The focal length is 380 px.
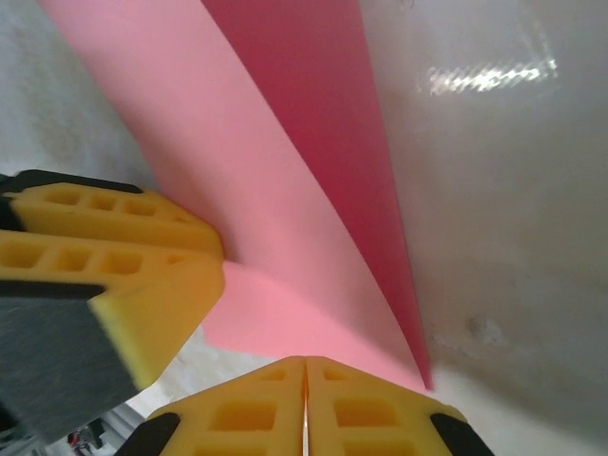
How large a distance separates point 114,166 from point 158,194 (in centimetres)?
3.6

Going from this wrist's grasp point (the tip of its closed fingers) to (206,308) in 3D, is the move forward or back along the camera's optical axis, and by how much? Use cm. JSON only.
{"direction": "forward", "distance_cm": 2.1}

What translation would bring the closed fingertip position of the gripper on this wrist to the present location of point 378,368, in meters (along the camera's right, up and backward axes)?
(0.020, -0.003, -0.010)

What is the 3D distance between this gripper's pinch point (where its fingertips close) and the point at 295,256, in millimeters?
32

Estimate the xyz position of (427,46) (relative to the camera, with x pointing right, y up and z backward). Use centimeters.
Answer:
(2.3, 3.5, -6.9)

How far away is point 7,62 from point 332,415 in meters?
0.232

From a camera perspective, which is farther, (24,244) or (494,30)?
(24,244)

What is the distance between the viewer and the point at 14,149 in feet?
0.747

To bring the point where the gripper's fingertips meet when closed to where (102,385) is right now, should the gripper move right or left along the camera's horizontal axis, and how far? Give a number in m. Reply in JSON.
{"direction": "left", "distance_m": 0.050}

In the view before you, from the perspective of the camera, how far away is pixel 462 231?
7.7 centimetres

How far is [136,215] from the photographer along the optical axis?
120mm

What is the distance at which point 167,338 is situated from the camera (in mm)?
99

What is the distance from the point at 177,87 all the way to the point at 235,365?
107 mm

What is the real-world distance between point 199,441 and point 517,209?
6.7 centimetres

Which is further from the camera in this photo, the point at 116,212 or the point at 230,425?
the point at 116,212

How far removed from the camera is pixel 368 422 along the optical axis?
0.072m

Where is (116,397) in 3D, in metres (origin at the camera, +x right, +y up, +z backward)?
(-0.047, -0.041, -0.093)

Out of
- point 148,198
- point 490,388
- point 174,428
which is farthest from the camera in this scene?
point 148,198

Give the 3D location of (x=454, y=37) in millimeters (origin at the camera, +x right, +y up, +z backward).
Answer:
(27, 35, -66)

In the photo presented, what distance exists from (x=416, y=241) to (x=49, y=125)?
191 mm

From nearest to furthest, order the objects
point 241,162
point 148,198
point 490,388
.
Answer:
point 490,388 < point 241,162 < point 148,198

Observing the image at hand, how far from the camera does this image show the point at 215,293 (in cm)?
11.8

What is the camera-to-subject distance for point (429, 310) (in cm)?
8.8

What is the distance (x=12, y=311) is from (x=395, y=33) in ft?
0.318

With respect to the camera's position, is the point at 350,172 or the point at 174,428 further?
the point at 350,172

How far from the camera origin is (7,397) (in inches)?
3.25

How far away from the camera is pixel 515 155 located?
6.6 centimetres
